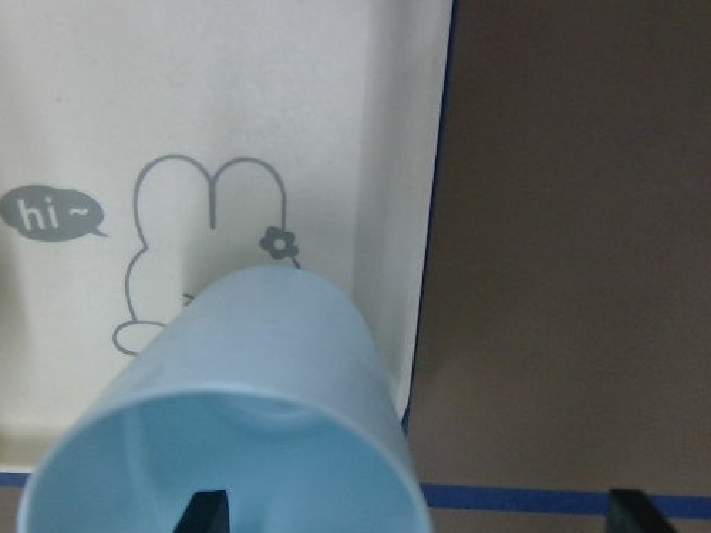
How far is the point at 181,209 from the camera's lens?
0.605 ft

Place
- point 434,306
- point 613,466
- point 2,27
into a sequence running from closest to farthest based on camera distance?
point 2,27 → point 434,306 → point 613,466

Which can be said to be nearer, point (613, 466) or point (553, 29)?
point (553, 29)

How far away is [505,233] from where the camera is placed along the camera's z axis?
18.9 centimetres

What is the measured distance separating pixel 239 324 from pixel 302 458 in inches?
2.57

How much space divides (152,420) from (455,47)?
0.123m

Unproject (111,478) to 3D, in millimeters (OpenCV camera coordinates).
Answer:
(-54, 47, 147)

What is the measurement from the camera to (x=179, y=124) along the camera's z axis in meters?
0.176

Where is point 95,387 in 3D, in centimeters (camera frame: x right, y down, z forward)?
(-8.0, 3.7, 20.6)

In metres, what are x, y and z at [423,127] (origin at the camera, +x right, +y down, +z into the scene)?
(0.018, -0.036, 0.171)

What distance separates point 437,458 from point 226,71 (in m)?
0.138

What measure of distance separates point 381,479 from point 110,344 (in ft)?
0.312

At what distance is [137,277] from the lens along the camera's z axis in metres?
0.192

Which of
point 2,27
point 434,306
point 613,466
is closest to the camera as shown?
point 2,27

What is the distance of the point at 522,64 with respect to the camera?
0.172 meters

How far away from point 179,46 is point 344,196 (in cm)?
5.7

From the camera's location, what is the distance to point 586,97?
175mm

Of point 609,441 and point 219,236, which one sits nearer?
point 219,236

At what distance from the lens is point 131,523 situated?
0.150 metres

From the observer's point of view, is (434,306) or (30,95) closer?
(30,95)

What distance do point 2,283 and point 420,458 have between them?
139mm

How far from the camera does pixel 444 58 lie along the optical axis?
0.164m

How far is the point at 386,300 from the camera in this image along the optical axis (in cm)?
19.1
